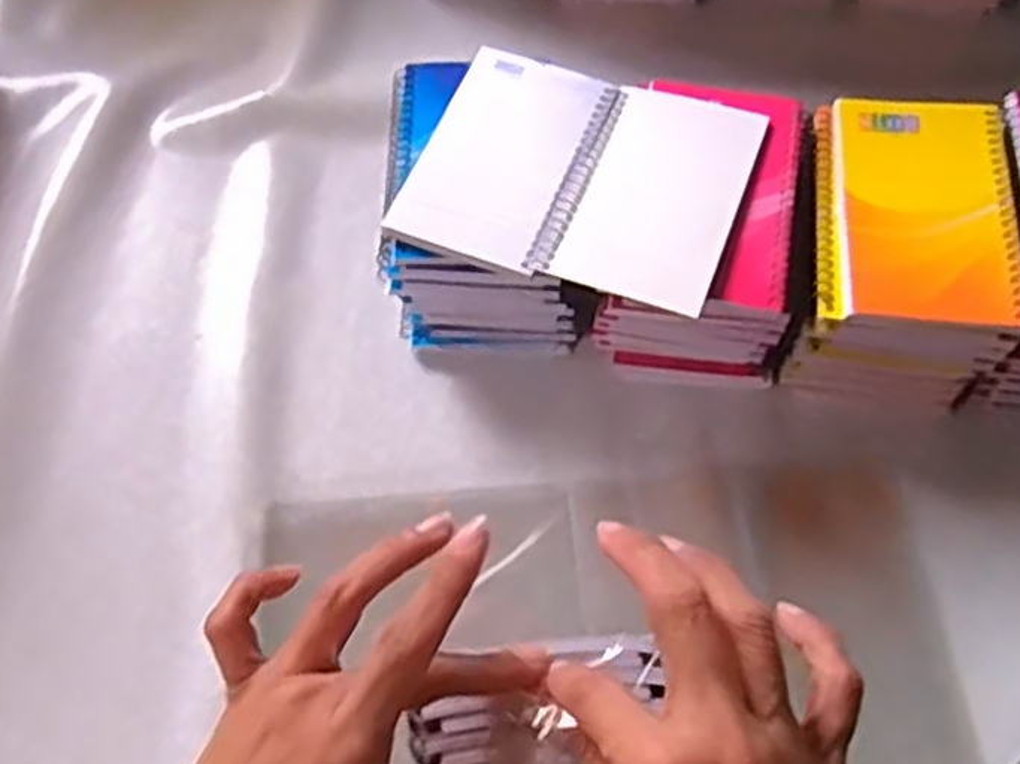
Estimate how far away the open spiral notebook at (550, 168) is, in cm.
51.5
